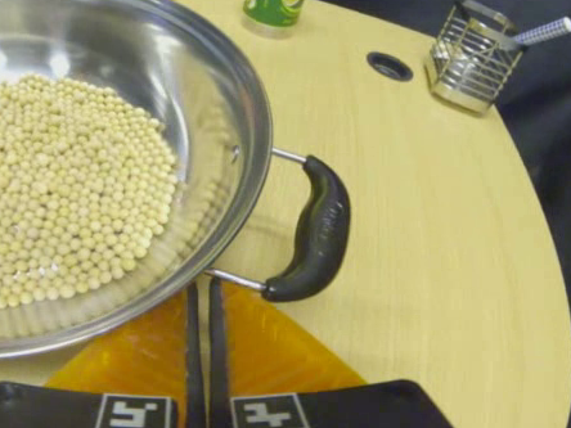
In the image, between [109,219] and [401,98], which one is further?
[401,98]

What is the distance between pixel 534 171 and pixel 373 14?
1.941 ft

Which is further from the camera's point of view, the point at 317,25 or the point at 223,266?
the point at 317,25

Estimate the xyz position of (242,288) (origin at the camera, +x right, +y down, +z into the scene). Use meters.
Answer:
(-0.014, 0.030, 0.145)

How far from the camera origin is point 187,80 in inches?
8.47

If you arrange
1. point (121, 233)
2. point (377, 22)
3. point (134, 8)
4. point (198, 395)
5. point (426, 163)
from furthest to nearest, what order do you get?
point (377, 22)
point (426, 163)
point (134, 8)
point (121, 233)
point (198, 395)

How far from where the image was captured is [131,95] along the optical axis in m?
0.227

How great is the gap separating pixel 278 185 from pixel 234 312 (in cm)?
14.9

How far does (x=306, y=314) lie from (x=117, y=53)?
0.208 metres

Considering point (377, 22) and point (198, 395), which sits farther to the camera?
point (377, 22)

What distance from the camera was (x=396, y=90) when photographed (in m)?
0.396

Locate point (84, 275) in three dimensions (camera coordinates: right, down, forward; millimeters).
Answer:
(-87, 35, 168)

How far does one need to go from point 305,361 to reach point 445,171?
0.886 ft

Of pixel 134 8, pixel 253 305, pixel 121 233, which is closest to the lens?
pixel 253 305

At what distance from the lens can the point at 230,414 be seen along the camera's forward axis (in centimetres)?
7.8

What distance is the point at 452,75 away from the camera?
1.269ft

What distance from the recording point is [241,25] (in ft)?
1.300

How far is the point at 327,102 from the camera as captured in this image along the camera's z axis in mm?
346

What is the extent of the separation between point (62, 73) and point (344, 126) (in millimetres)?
220

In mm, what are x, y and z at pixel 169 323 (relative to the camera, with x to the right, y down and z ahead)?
(-33, 39, 120)

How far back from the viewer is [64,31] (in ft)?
0.697

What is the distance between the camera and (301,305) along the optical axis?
0.715ft

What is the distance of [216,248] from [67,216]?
3.83 inches
